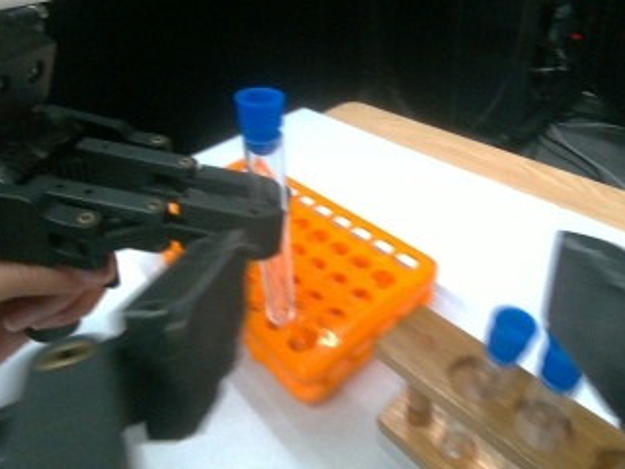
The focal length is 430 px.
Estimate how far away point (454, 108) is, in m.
1.59
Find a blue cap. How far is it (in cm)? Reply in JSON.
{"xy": [512, 331], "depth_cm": 15.1}
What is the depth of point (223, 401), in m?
0.28
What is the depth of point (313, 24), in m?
1.42
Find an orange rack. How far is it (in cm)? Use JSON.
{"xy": [366, 278], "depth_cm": 28.4}
